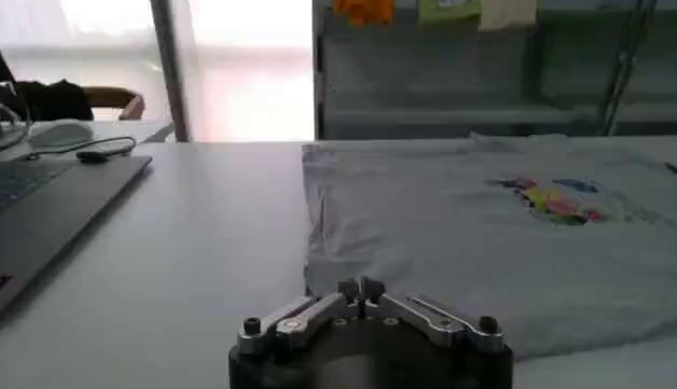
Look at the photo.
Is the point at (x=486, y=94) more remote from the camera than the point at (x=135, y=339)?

Yep

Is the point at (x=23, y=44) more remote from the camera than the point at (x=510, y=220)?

Yep

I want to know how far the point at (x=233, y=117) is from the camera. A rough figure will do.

Around 1.8 m.

